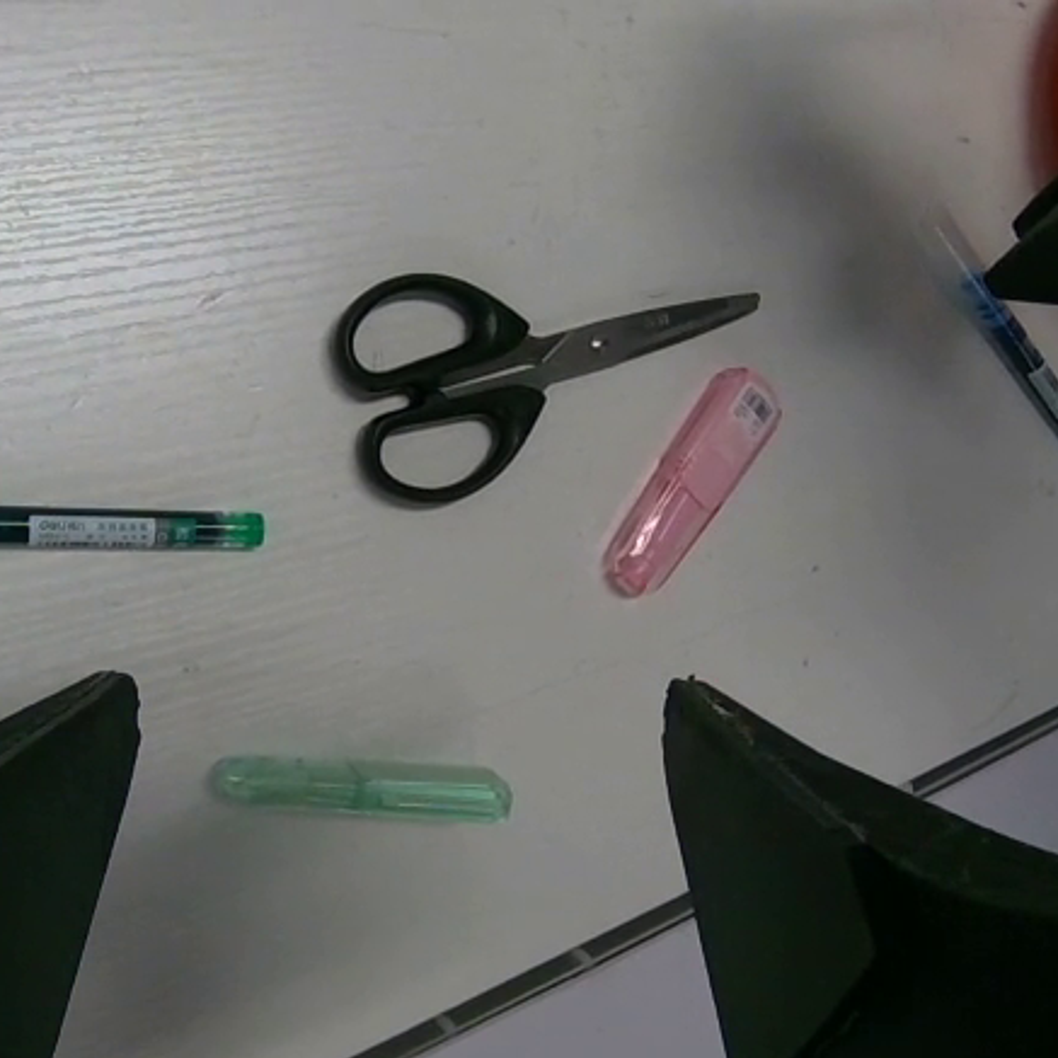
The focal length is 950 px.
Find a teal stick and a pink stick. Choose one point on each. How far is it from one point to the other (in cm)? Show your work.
Teal stick: at (359, 785), depth ≈ 26.5 cm
Pink stick: at (691, 480), depth ≈ 30.9 cm
Difference across the image ≈ 13.8 cm
Depth difference = 30.9 - 26.5 = 4.4 cm
Straight-line distance = √(difference across the image² + depth difference²) = √(13.8² + 4.4²) = 14.5 cm
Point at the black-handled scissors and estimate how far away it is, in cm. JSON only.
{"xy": [497, 388], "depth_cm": 28.2}
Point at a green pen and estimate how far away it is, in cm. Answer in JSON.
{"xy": [13, 524], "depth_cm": 22.9}
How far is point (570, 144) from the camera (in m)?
0.289
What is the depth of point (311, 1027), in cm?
28.4
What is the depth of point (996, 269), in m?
0.322
